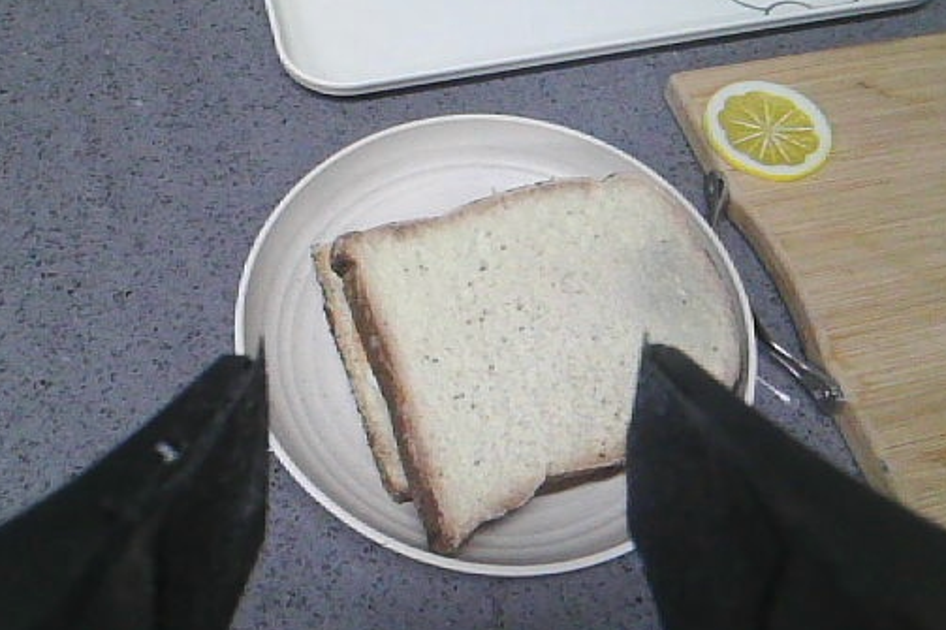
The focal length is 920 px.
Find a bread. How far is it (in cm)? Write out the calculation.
Pixel: (504, 311)
Opposite edges: (477, 201), (605, 471)
Size in the image = sqrt((605 - 477)^2 + (471 - 201)^2) = 299 px
Real size ≈ 10.5 cm
Depth = focal length * real size / size in the image = 920 * 10.5 / 299 = 32.3 cm
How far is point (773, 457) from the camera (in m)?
0.09
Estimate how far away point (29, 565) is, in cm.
7.0
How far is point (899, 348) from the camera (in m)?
0.37
